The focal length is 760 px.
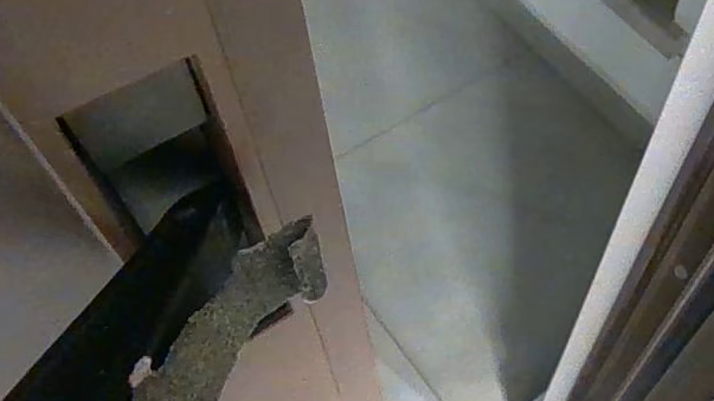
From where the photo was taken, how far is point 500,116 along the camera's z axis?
1426 millimetres

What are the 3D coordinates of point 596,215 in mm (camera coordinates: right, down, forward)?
(428, 27, 1319)

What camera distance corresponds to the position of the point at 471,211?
4.401ft

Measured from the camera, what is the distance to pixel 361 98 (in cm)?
145.9

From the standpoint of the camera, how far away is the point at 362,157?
1.402 m

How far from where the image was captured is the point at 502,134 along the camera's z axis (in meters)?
1.407

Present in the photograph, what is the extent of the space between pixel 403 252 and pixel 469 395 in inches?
10.51

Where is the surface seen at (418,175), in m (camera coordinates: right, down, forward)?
(0.115, -0.044, 1.378)

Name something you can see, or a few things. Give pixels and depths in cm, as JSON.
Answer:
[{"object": "balcony floor", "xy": [432, 134], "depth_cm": 141.5}]

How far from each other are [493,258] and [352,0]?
0.618 metres

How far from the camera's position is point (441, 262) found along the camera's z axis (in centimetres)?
130.1

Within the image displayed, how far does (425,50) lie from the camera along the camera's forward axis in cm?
150.4

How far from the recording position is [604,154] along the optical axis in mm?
1374
